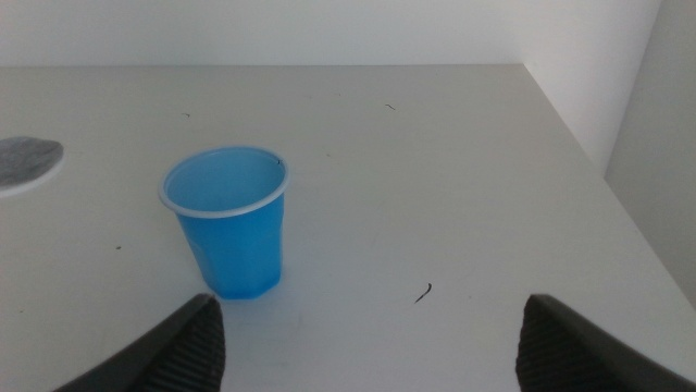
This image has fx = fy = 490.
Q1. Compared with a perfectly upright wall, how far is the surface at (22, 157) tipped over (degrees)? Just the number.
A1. 88

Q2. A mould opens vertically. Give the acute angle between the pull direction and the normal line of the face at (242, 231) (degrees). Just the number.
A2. 81

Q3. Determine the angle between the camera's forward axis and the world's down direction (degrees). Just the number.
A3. 54

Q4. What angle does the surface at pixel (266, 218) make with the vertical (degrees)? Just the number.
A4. 9

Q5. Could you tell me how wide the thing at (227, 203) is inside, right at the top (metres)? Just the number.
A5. 0.06

